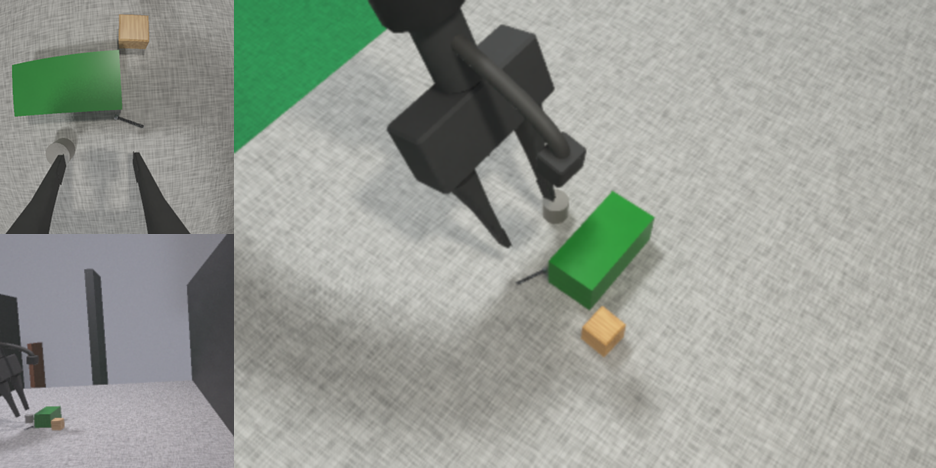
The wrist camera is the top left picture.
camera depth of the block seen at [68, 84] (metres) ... 0.143
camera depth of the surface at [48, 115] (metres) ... 0.186
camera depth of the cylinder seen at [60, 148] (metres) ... 0.166
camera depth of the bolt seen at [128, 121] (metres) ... 0.180
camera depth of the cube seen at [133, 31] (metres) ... 0.148
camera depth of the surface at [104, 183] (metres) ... 0.193
